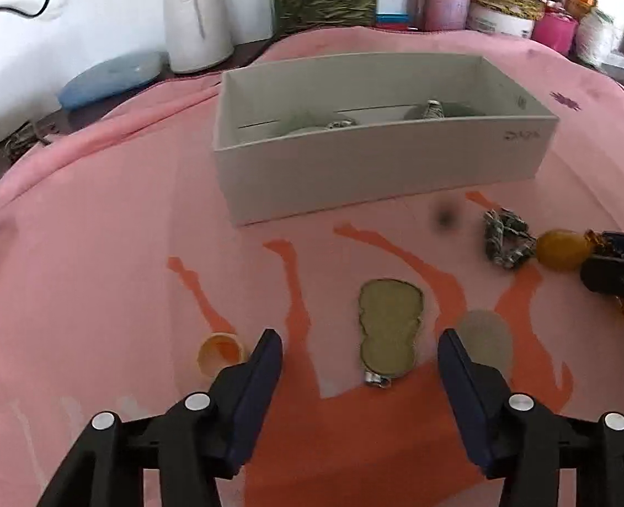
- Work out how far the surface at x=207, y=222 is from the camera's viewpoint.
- 17.2 cm
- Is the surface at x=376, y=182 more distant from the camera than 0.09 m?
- yes
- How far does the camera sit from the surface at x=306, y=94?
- 21.0 cm
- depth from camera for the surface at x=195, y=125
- 23.1 cm
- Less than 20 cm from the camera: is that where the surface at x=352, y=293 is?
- yes
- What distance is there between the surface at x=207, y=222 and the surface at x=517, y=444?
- 16.3 cm
